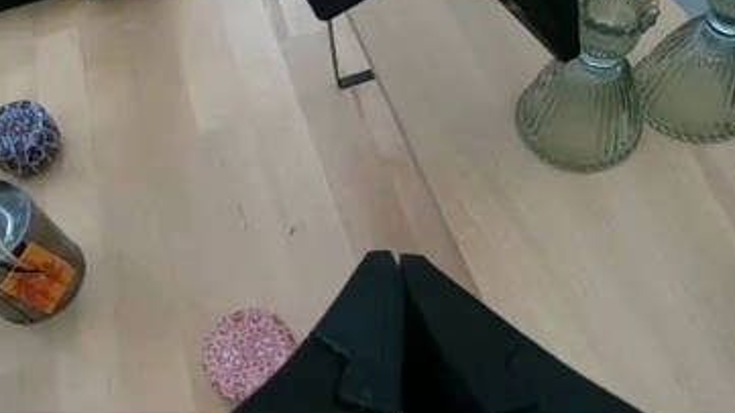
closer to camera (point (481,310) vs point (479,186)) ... point (481,310)
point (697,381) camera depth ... 30.2 centimeters
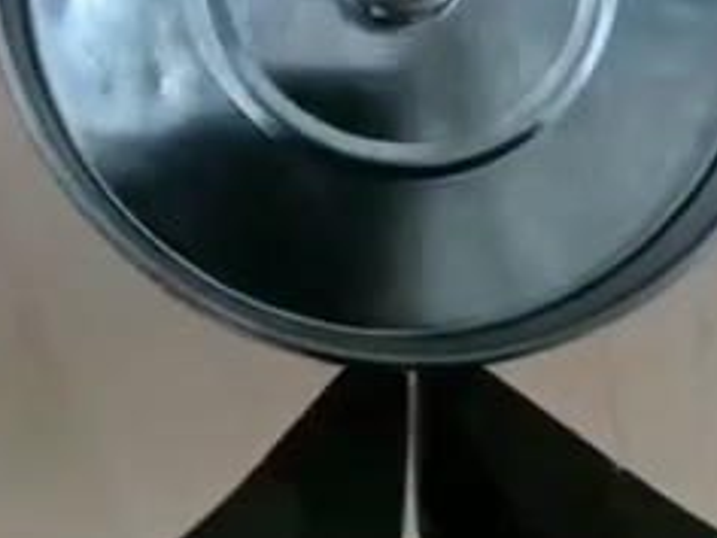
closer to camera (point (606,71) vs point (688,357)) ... point (606,71)
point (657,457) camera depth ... 18.7 centimeters
